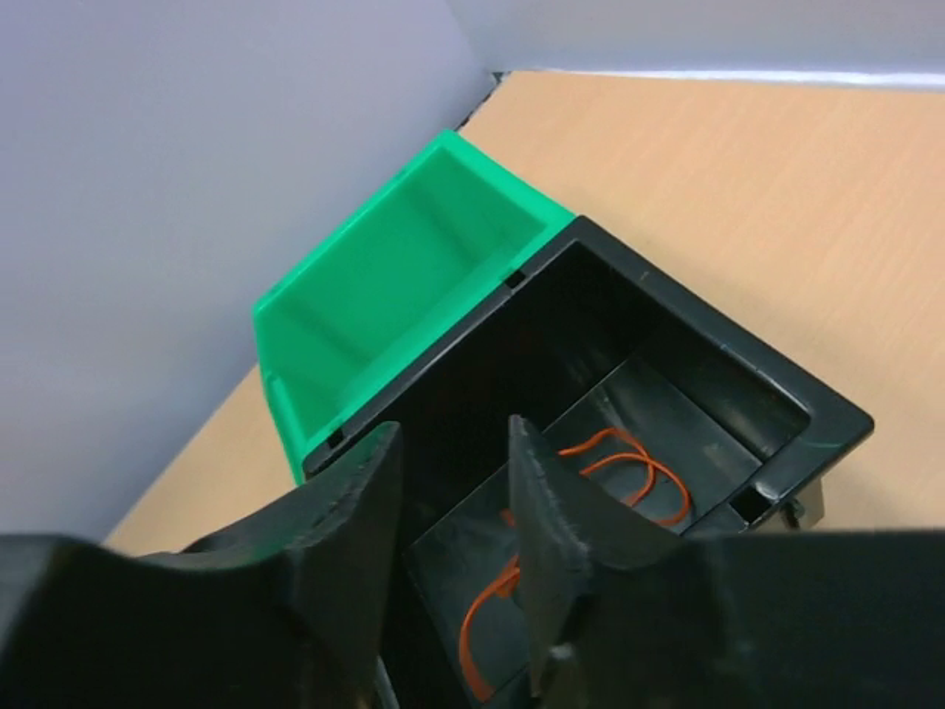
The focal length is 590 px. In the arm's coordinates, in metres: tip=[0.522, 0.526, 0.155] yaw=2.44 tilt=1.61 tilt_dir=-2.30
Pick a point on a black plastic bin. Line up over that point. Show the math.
Black plastic bin: pixel (588, 343)
Spot straight below the gripper: (599, 575)
Error right in the image ≈ 0.022 m
Error up in the image ≈ 0.080 m
Image right, in the arm's axes = (cos(yaw), sin(yaw)) = (cos(2.44), sin(2.44)) = (-0.764, 0.645)
Image up, in the arm's axes = (-sin(yaw), cos(yaw)) = (-0.645, -0.764)
Move = error right × image right + error up × image up = 0.022 × (-0.764, 0.645) + 0.080 × (-0.645, -0.764) = (-0.068, -0.047) m
New position = tip + move = (0.522, 0.526) + (-0.068, -0.047) = (0.454, 0.479) m
Distance to move = √((-0.068)² + (-0.047)²) = 0.083 m
Lined up to begin with (within 0.02 m)? 0.083 ≥ 0.02, so no
